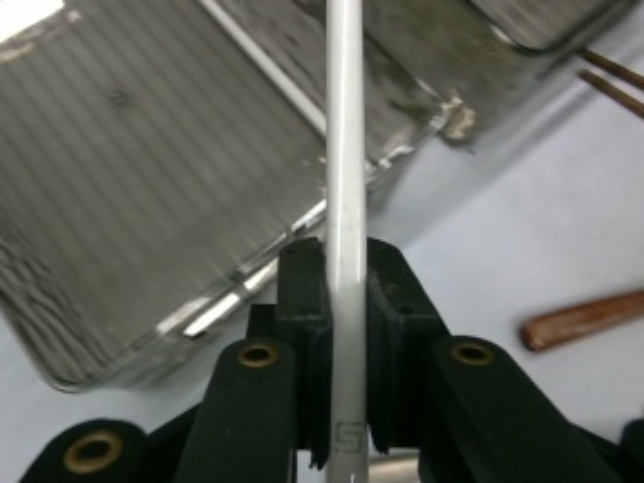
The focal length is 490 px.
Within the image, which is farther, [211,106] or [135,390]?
[211,106]

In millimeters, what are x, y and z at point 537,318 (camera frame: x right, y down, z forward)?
(97, 35, 223)

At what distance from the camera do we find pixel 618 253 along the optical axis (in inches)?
9.55

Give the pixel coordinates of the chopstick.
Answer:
(343, 144)

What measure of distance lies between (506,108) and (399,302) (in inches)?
7.27

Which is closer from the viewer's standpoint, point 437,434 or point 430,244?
point 437,434

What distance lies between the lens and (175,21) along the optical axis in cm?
25.7

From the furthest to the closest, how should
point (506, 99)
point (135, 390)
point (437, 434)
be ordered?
1. point (506, 99)
2. point (135, 390)
3. point (437, 434)

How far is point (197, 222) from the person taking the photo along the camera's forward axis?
22.6 centimetres

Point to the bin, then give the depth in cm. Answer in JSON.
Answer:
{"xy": [79, 166], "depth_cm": 22.9}

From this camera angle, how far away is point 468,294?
23.0cm

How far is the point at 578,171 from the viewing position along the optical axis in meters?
0.254

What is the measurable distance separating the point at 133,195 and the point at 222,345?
84 millimetres

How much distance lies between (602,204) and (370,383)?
21.4 cm

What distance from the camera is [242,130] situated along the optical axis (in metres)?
0.242

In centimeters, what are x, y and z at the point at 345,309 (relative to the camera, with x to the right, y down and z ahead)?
(0.4, 1.3, 9.2)

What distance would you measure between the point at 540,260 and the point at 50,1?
0.954ft

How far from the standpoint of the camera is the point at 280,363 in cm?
6.9

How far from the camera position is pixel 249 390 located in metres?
0.063
